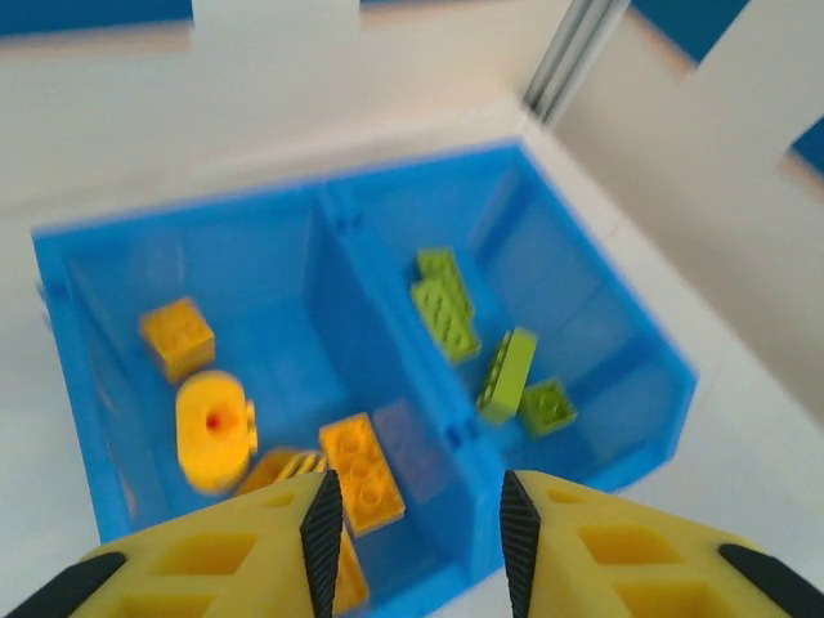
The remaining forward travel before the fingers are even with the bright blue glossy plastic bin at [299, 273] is 256 millimetres.
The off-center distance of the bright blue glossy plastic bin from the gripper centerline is 82 millimetres left.
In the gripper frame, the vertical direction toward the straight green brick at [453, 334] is down.
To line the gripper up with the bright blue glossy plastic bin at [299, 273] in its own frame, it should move 82 millimetres left and 58 millimetres down.
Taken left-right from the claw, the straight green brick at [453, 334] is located 27 millimetres right.
